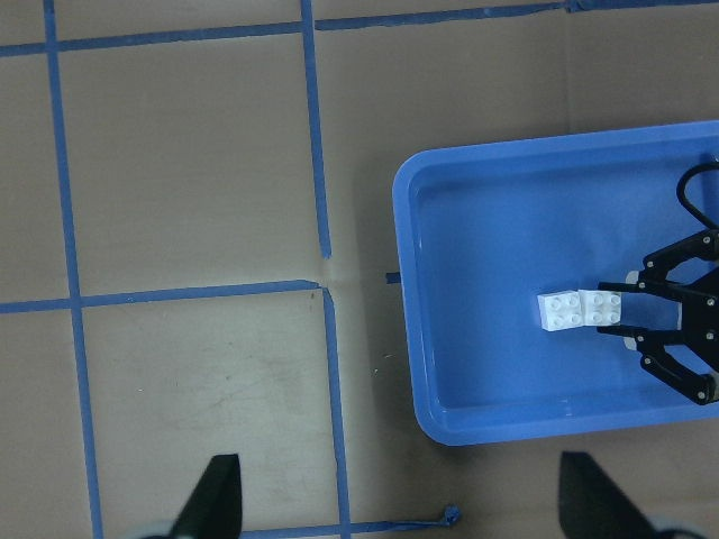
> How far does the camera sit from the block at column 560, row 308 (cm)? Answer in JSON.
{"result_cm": 47.4}
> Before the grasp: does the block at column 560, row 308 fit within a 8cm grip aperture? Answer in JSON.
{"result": true}
